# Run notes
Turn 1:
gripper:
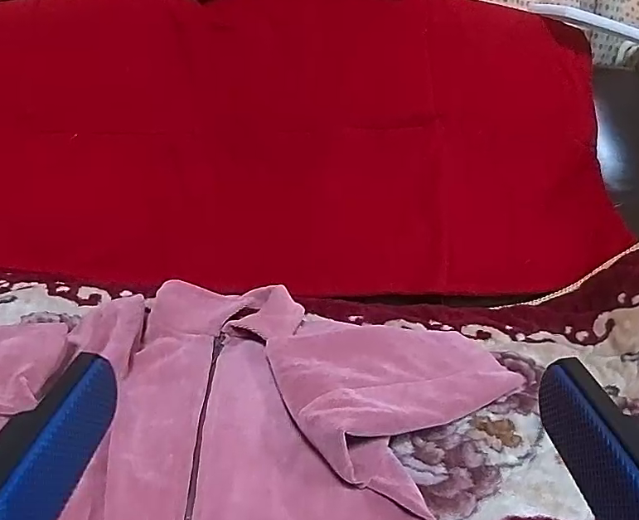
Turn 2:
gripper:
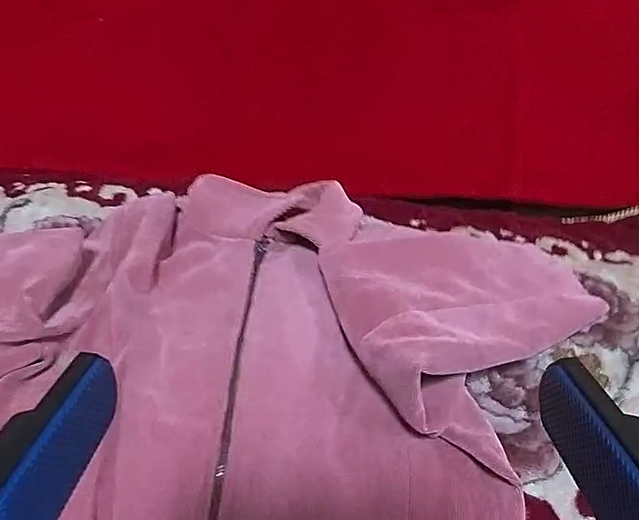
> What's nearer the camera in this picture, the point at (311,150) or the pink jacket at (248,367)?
The pink jacket at (248,367).
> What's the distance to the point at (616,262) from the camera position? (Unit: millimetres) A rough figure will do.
530 mm.
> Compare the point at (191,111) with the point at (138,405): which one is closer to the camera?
The point at (138,405).
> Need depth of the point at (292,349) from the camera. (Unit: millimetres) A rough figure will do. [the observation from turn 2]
360 mm.
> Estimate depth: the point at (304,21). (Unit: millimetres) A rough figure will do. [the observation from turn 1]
787 mm.
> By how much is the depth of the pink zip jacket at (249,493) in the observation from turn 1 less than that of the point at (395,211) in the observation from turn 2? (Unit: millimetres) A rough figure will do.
224 mm.
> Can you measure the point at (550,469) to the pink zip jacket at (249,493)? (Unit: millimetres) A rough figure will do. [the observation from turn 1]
269 mm.
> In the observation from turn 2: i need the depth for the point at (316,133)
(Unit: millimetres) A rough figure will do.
638 mm.
